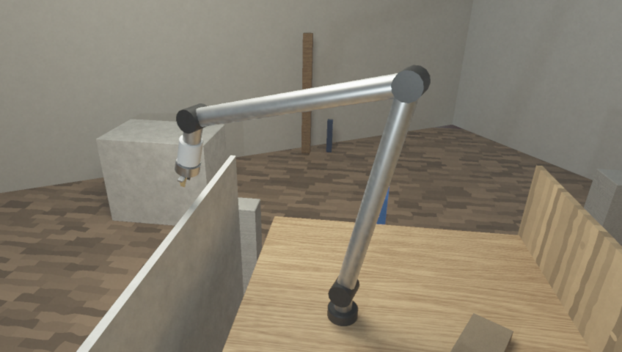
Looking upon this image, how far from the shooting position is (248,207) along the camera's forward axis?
2.097 meters

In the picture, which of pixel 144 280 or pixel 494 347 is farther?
pixel 494 347

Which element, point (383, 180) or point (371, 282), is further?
point (371, 282)

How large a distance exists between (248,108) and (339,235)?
2.334 feet

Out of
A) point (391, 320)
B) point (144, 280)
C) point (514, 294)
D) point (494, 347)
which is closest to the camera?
point (144, 280)

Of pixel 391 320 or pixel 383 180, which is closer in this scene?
pixel 383 180

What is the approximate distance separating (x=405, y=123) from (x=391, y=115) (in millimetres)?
35

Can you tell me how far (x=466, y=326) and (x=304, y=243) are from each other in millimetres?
604

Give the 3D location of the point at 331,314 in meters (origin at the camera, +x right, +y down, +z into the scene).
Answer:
(0.055, 0.378, 1.133)

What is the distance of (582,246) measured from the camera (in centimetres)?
114.8

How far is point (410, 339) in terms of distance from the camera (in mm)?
1098

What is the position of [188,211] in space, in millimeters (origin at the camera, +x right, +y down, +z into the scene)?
(-352, 102, 1193)

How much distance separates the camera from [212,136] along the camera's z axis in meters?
2.844

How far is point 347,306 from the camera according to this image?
3.691 feet

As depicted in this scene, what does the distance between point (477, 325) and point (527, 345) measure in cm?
13.2

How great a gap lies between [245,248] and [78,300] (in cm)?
96.2

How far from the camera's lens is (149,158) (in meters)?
2.760

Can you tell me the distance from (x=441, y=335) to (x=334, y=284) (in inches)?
12.45

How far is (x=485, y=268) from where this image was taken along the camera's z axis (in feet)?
4.529

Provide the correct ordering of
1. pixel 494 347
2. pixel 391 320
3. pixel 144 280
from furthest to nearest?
1. pixel 391 320
2. pixel 494 347
3. pixel 144 280

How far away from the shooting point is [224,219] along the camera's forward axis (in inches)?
58.74

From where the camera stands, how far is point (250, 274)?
2.247 metres

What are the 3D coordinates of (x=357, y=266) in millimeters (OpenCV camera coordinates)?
(118, 230, 1059)
